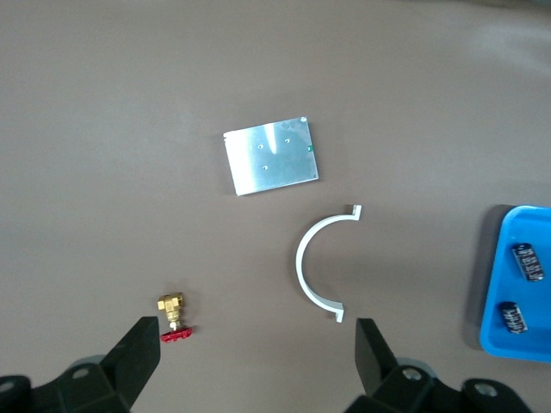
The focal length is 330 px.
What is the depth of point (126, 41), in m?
0.530
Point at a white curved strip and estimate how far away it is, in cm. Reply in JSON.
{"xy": [336, 307], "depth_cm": 55.8}
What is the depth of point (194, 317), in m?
0.576
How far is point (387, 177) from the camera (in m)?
0.564
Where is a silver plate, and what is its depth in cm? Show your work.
Pixel: (270, 155)
Edges: (230, 164), (313, 147)
Apparent size = √((313 - 230)² + (164 - 147)²) = 85 px
Real size ≈ 13.0 cm
Depth = focal length · real size / apparent size = 330 · 13.0 / 85 = 50.5 cm
